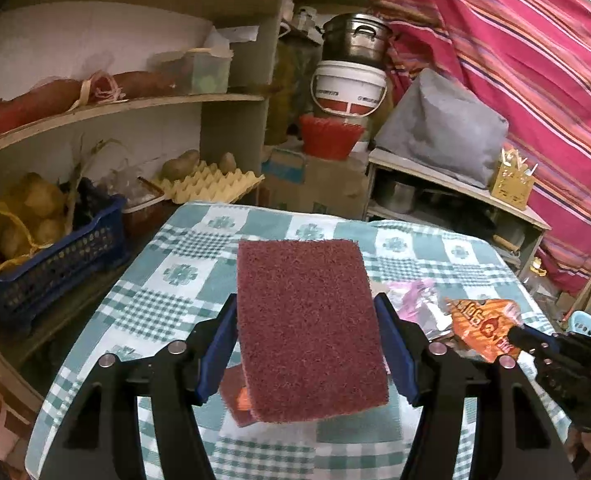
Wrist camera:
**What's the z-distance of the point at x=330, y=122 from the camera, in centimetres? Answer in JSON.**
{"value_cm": 75.1}

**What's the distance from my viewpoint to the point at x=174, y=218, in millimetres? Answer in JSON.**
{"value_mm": 437}

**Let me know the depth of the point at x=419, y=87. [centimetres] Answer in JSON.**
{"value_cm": 73.1}

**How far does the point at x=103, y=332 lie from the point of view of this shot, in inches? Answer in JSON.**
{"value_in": 8.5}

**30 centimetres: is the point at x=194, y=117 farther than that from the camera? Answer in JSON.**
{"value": true}

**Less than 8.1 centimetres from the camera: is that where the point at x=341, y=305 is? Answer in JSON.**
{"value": false}

